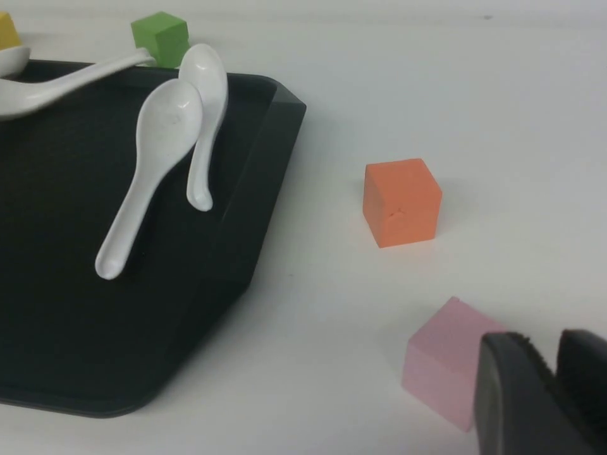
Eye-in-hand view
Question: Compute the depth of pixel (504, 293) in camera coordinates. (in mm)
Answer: 306 mm

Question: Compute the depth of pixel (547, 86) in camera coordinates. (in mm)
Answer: 461 mm

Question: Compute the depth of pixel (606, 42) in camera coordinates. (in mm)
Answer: 513 mm

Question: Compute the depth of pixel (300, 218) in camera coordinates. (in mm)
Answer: 357 mm

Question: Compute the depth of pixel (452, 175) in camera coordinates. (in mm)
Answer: 382 mm

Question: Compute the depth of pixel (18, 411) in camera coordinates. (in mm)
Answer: 267 mm

